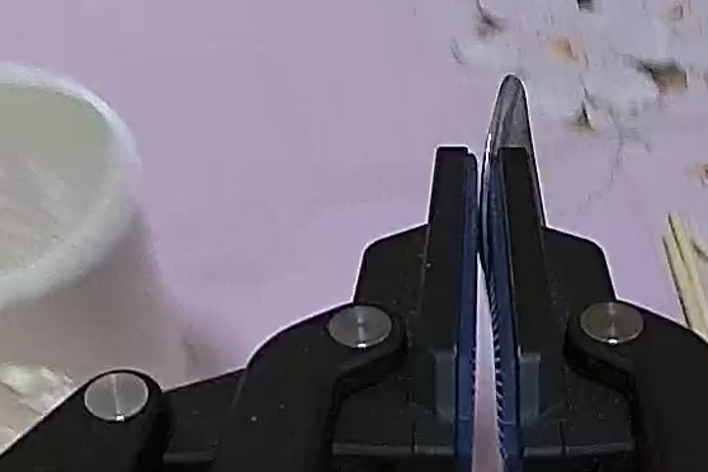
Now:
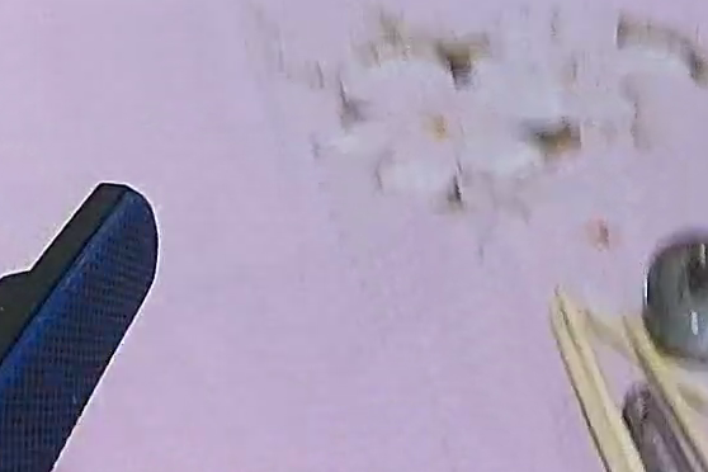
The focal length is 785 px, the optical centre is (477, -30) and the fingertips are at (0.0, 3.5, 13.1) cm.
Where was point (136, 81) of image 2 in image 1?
out of view
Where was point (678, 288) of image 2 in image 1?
out of view
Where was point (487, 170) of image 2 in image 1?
[609, 98]
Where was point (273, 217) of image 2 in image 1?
[425, 118]
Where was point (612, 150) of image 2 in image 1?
out of view
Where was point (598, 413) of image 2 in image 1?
[701, 329]
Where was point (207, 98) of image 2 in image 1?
out of view
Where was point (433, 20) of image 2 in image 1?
out of view
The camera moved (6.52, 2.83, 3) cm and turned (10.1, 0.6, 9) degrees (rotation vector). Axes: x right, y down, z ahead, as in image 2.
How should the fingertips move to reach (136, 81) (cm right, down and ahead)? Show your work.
Same point in image 1: out of view, so can't triangulate
Depth: about 33.9 cm
Right of the camera: about -15.9 cm
Down from the camera: about 5.2 cm
Offset = (right, down, depth) - fingertips = (-15.9, 5.2, 33.9) - (0.0, 3.5, 13.1) = (-15.9, 1.7, 20.8) cm
Would closing now pinch that exact spot? no
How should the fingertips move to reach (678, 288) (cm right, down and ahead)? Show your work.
Same point in image 1: out of view, so can't triangulate
Depth: about 22.6 cm
Right of the camera: about 6.3 cm
Down from the camera: about 10.0 cm
Offset = (right, down, depth) - fingertips = (6.3, 10.0, 22.6) - (0.0, 3.5, 13.1) = (6.3, 6.5, 9.5) cm
Would closing now pinch that exact spot? no
